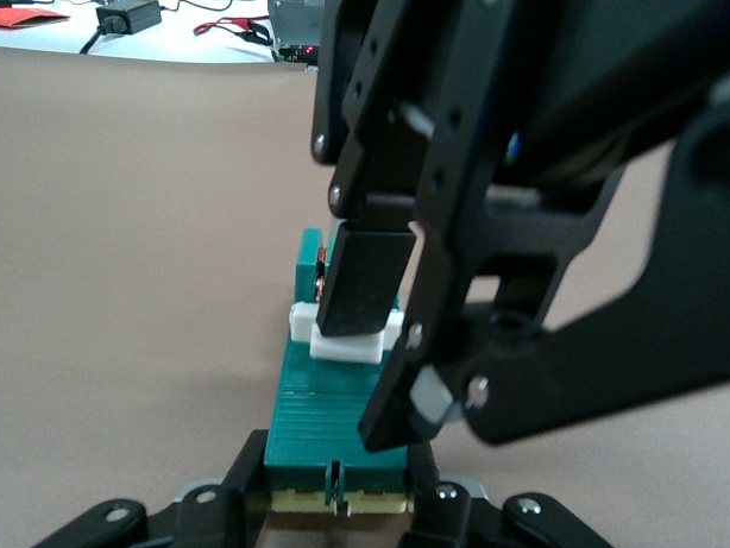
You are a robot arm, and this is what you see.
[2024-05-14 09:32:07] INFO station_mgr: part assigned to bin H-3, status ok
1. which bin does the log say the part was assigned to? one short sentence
the part was assigned to bin H-3.
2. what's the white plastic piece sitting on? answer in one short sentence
the white piece is on the green plastic object.
3. Which is the far one, the spot at [207, 297] or the green block at [322, 405]?
spot at [207, 297]
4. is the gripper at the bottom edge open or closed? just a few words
closed on something
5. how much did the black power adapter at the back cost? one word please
unknown
